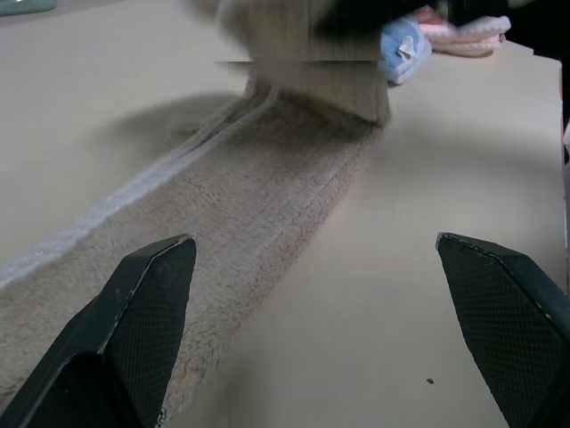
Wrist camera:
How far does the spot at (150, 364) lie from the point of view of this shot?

68 millimeters or so.

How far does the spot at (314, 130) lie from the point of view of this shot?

271 millimeters or so.

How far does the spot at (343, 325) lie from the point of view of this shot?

158 millimeters or so.

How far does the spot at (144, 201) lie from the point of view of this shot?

198 millimeters or so.

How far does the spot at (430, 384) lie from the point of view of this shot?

133 millimeters or so.

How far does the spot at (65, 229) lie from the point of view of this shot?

178 millimeters or so.

